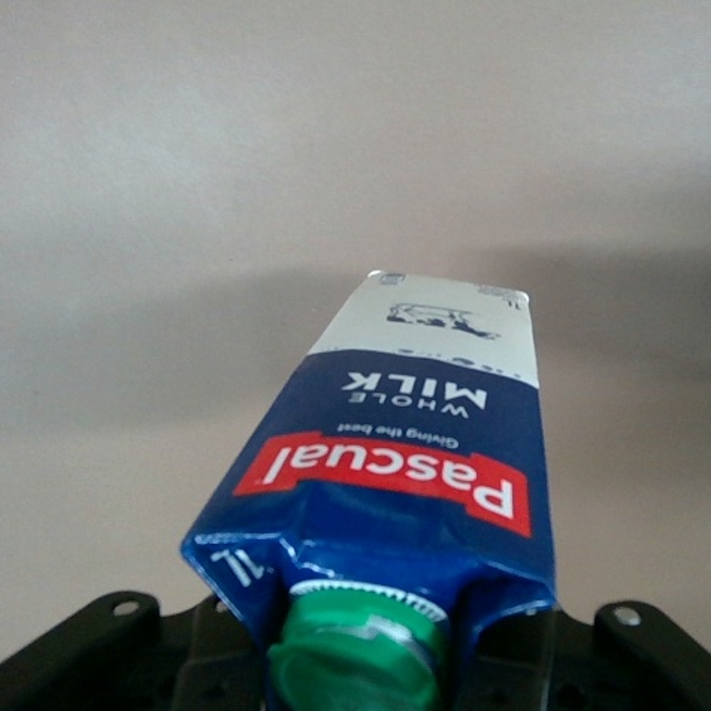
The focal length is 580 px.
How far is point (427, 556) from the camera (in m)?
0.093
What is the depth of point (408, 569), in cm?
9.4
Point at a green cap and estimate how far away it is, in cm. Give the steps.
Position in the image: (357, 650)
Edge pixels: (271, 649), (444, 649)
Size in the image = 444 - 271 = 173 px
Physical size ≈ 2.9 cm
Distance from the camera = focal length * physical size / size in the image = 580 * 2.9 / 173 = 9.7 cm
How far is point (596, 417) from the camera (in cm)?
46.7
